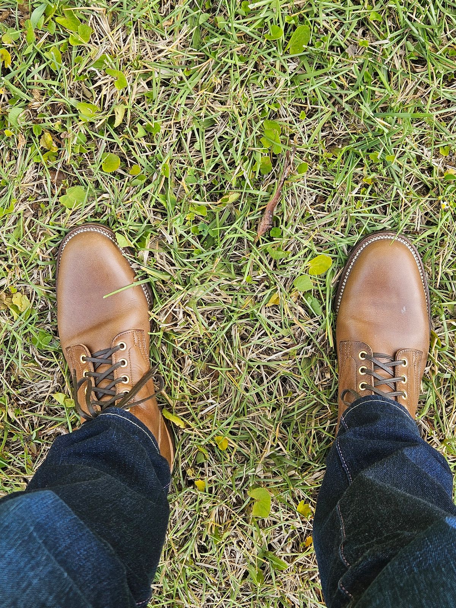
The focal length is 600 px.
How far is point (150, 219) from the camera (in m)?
0.65
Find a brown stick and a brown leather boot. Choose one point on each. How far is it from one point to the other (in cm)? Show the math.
Brown stick: pixel (276, 196), depth ≈ 64.0 cm
Brown leather boot: pixel (108, 331), depth ≈ 67.1 cm
Gap across the image ≈ 23.8 cm
Depth gap = 67.1 - 64.0 = 3.1 cm
Total distance = √(gap across the image² + depth gap²) = √(23.8² + 3.1²) = 24.0 cm
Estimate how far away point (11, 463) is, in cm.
68.4
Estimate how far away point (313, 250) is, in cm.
64.7
